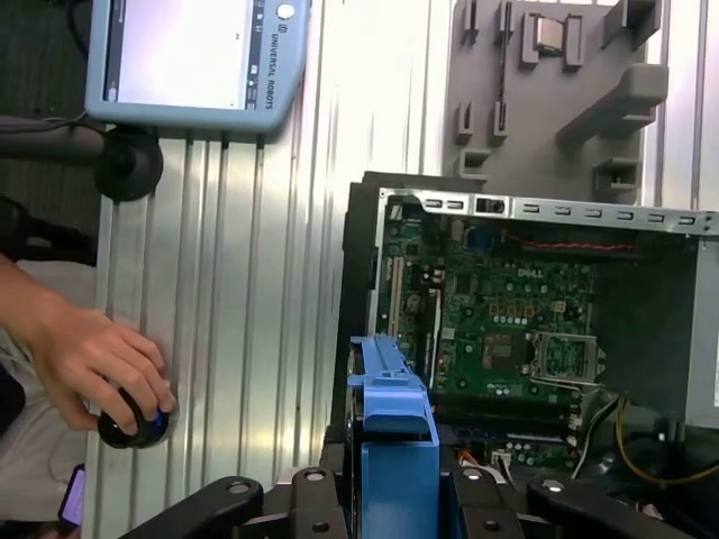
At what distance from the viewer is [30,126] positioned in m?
0.388

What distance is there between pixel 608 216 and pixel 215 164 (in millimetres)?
391

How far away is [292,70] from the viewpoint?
46.1 cm

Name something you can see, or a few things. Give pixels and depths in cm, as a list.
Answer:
- blue bracket [393, 449]: 12.2 cm
- tablet-like pendant [197, 62]: 46.9 cm
- knob [135, 438]: 44.2 cm
- ribbed table [269, 281]: 49.3 cm
- motherboard [506, 326]: 46.4 cm

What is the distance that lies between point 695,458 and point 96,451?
2.068 feet

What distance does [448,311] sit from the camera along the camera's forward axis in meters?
0.467

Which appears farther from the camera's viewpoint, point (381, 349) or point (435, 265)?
point (435, 265)

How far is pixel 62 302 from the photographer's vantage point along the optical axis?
0.482 metres

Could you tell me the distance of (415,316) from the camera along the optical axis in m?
0.463

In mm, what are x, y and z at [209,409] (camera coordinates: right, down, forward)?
(-164, 150, 494)

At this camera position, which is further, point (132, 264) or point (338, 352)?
point (132, 264)

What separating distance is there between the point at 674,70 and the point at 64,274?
2.930ft

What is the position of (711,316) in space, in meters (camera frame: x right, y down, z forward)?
(0.259, 0.030, 0.321)

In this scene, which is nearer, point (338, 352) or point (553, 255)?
point (338, 352)

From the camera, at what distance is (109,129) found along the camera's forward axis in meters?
0.494

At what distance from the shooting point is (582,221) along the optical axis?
310 mm

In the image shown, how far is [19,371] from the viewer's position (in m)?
0.697

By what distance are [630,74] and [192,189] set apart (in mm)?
429
